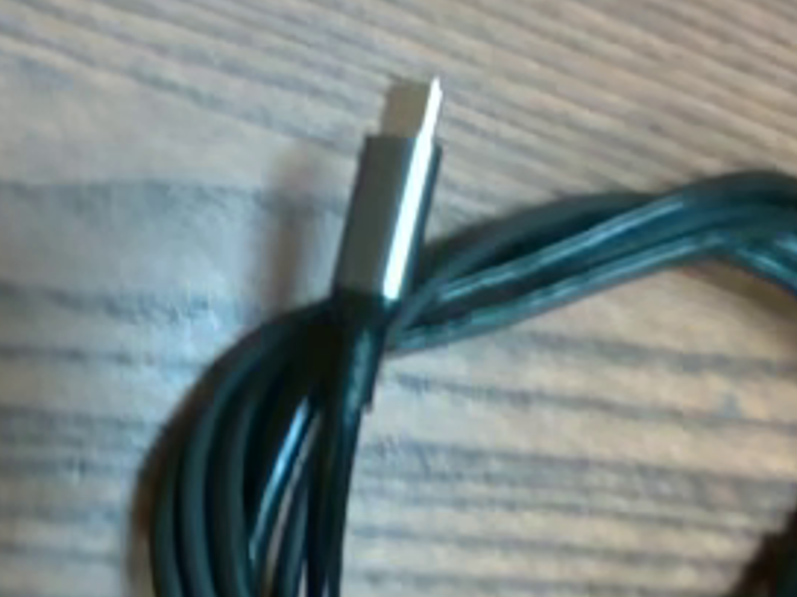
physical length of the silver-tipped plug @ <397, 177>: 2.9cm
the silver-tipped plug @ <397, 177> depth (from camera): 12.3cm
